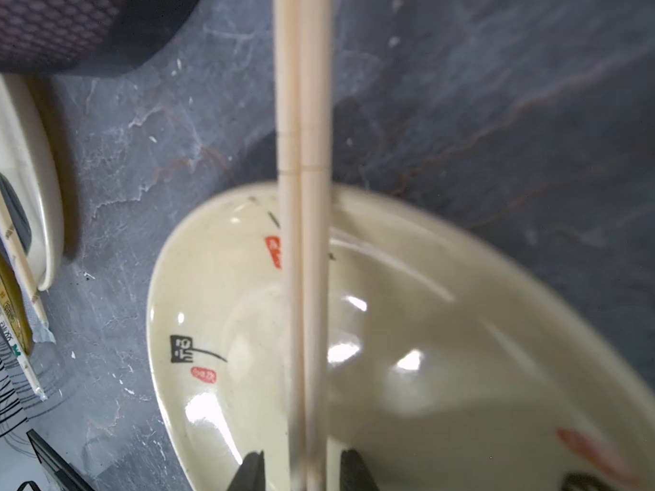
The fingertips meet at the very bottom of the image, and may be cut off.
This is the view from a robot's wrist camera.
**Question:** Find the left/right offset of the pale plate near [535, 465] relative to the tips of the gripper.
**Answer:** Right by 1.7 inches.

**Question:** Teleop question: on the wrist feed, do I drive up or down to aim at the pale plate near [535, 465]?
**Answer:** Up.

